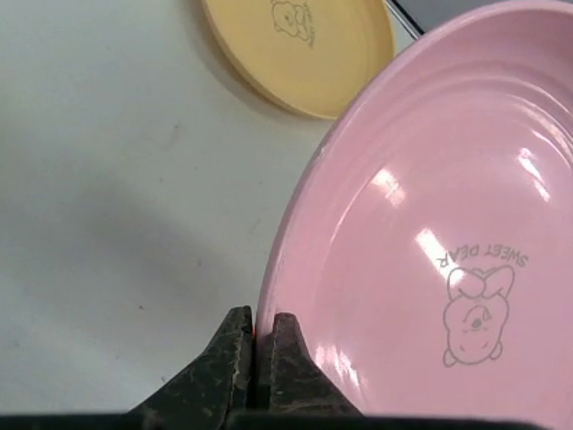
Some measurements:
Q: What distance separates the spot at pixel column 193, row 245 from the camera? [millimetres]
A: 370 millimeters.
Q: Report the point-to-point distance between the spot at pixel column 339, row 354 and the spot at pixel column 534, row 64. [millimetres]
A: 109 millimeters.
Q: Is the separation between the spot at pixel column 307, row 336 and the camera under 68 millimeters?
A: No.
